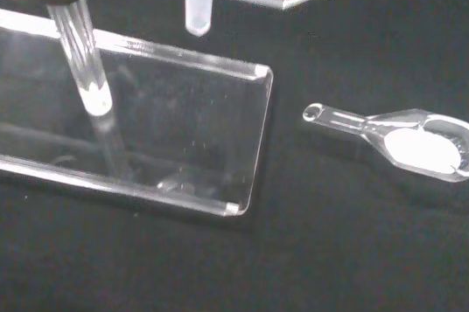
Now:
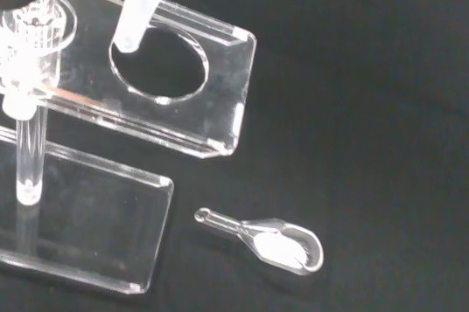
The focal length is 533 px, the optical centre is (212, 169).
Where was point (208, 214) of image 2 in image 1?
[320, 111]
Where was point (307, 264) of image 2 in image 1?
[461, 167]
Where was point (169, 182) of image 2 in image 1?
[267, 71]
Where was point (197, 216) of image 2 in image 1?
[306, 114]
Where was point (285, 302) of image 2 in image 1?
[430, 218]
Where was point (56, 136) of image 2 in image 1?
[125, 28]
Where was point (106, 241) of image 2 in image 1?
[194, 154]
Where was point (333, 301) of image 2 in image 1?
out of view
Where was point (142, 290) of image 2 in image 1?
[241, 211]
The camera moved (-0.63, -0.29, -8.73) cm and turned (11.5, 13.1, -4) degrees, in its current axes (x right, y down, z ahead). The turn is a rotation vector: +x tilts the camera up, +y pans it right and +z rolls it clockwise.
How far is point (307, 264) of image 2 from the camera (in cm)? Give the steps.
Same point in image 1: (461, 167)
Lens distortion: small
Corrected for the turn = (461, 167) rotated by (-11.5, -13.1, 4) degrees = (324, 284)
Parallax in y = 284 - 264 = 20 px
Pixels from centre = 284 - 169 = 115 px
Depth = (focal length * move down - pixels from centre * move ahead) / parallax = (533 * (-0.29) - 115 * (-8.73)) / 20 = (-154.57 - (-1003.95)) / 20 = 849.38 / 20 = 42.5 cm
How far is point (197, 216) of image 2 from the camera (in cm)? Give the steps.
Same point in image 1: (306, 114)
Lens distortion: small
Corrected for the turn = (306, 114) rotated by (-11.5, -13.1, 4) degrees = (183, 224)
Parallax in x = 183 - 197 = -14 px
Pixels from centre = 183 - 212 = -29 px
Depth = (focal length * move right - pixels from centre * move ahead) / parallax = (533 * (-0.63) - (-29) * (-8.73)) / (-14) = (-335.79 - 253.17) / (-14) = -588.96 / (-14) = 42.1 cm
